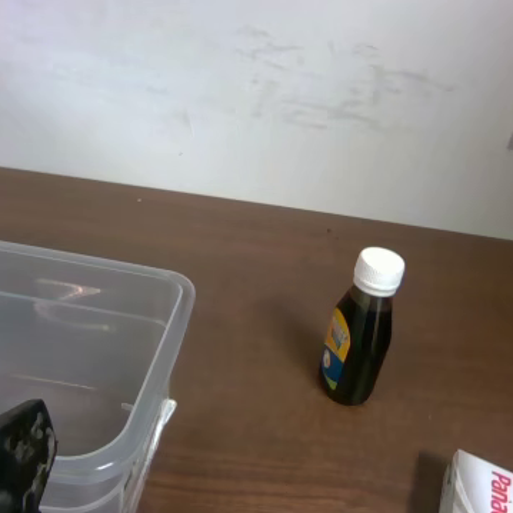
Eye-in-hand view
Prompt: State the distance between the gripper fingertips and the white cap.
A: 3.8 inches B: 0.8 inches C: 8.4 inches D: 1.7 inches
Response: C

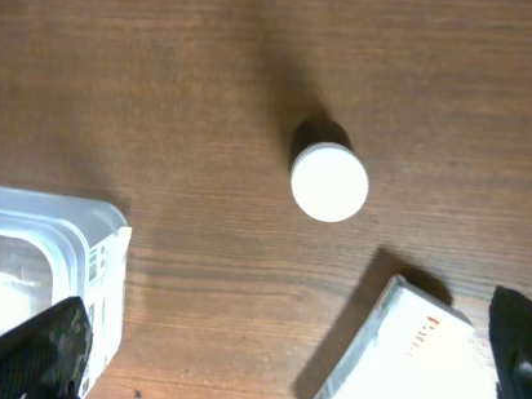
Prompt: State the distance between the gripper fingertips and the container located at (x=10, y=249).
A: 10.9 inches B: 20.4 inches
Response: A

